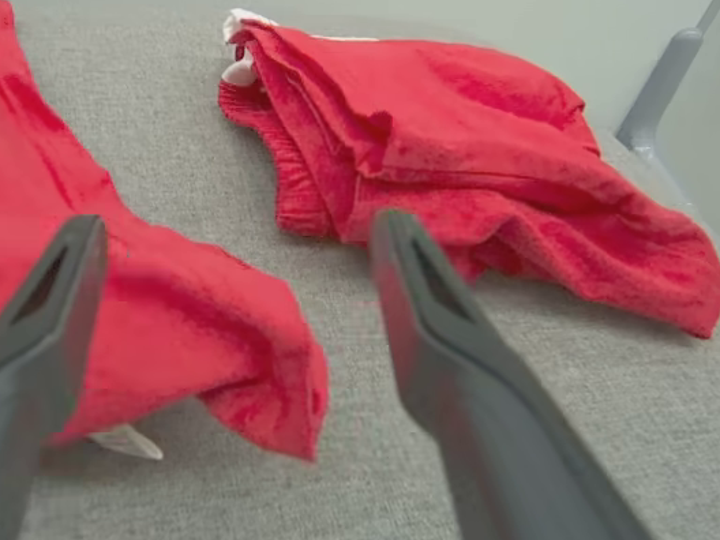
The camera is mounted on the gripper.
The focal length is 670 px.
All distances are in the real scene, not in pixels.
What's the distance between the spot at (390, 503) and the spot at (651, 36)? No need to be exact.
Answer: 827 mm.
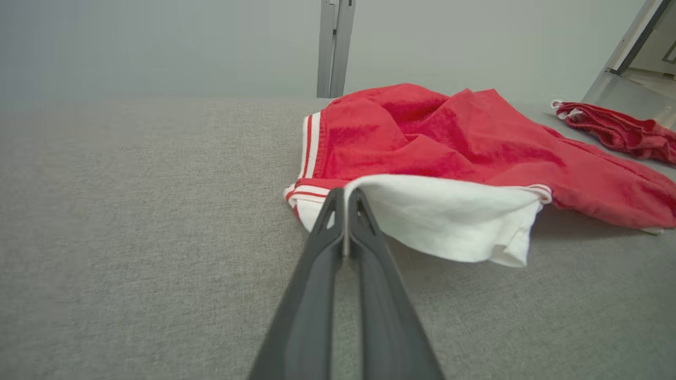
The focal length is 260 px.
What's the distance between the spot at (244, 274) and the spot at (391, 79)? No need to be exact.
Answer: 686 mm.
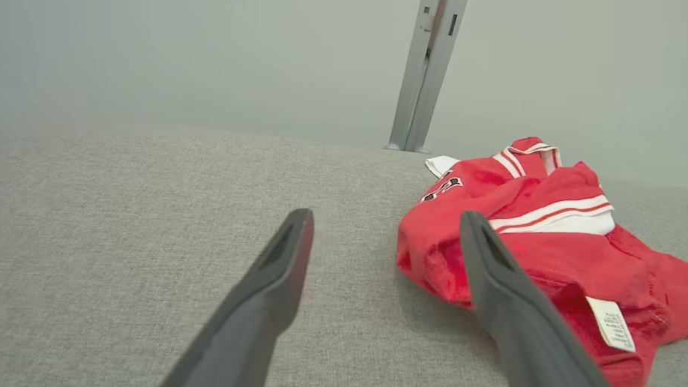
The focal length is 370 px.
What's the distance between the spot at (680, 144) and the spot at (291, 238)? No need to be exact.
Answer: 1047 mm.
